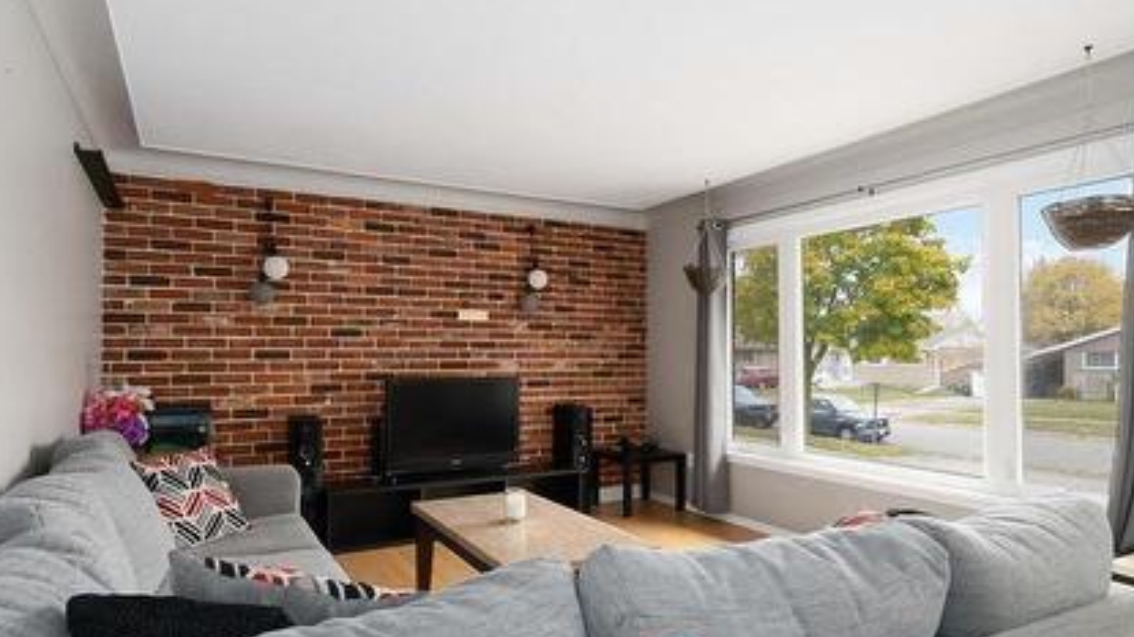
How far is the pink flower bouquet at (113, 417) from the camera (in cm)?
318.8
